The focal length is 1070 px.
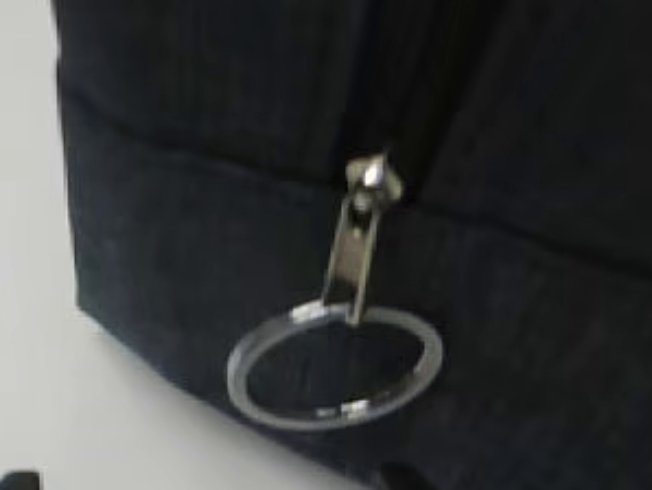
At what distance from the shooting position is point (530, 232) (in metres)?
0.130

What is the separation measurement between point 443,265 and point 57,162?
5.78 inches

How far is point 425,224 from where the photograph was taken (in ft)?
0.444

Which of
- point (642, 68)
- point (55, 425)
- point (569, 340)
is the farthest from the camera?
point (55, 425)

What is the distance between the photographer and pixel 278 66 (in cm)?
12.3

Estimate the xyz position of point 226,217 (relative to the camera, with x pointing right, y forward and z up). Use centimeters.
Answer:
(-1.4, 15.0, 0.4)

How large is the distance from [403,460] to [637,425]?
0.158 ft

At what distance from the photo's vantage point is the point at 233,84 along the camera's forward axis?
12.8 cm

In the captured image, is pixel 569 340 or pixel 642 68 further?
pixel 569 340

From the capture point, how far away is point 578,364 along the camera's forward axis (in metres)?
0.144

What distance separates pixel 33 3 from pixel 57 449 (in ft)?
0.440

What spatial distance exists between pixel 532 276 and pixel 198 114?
1.81 inches

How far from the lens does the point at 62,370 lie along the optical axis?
9.02 inches

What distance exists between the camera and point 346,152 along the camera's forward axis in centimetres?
12.9

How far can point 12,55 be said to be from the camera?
0.282 m

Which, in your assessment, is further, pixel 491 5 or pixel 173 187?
pixel 173 187

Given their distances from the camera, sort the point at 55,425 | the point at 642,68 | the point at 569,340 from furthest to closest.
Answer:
the point at 55,425 → the point at 569,340 → the point at 642,68

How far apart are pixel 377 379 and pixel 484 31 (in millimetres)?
70

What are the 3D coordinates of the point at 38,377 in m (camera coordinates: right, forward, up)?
(-0.063, 0.228, -0.029)

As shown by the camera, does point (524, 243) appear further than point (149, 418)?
No

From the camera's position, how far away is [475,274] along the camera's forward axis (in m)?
0.140

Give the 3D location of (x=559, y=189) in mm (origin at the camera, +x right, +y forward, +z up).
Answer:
(25, 123, 6)
